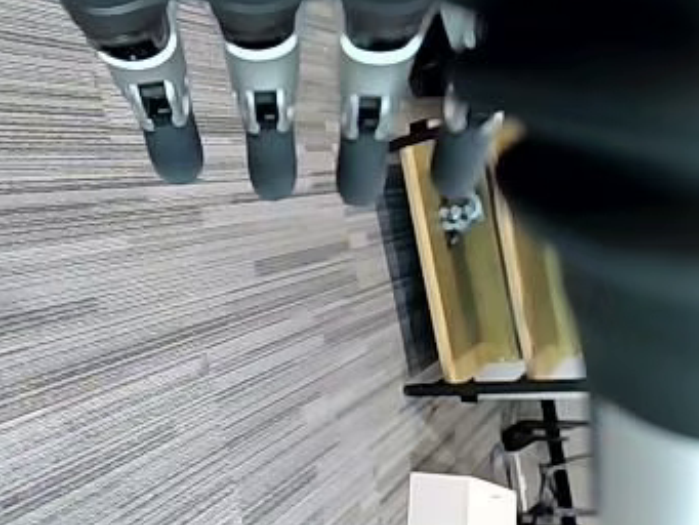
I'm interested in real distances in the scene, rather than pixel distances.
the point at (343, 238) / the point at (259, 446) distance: 457 mm
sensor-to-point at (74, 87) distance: 835 mm
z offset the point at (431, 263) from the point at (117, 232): 544 mm
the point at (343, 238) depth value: 1301 mm
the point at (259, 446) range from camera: 1028 mm
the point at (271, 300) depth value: 1097 mm
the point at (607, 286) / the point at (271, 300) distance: 1043 mm
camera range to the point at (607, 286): 69 mm
